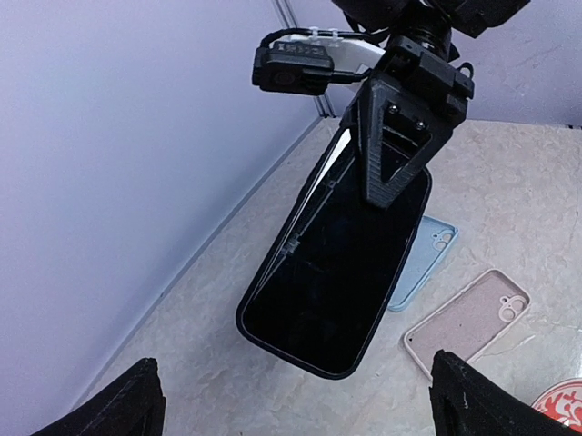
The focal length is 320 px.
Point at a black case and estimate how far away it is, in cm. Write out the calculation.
Location: (312, 308)
Endpoints: (282, 228), (395, 285)
Apparent span = sqrt((395 - 282)^2 + (285 - 228)^2) = 127 px
True span ≈ 7.4 cm
Depth = focal length * true span / apparent span = 320 * 7.4 / 127 = 18.6 cm
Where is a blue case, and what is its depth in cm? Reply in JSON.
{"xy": [437, 235], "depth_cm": 41.8}
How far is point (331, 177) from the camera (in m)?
0.190
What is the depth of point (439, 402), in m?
0.086
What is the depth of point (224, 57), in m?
0.613
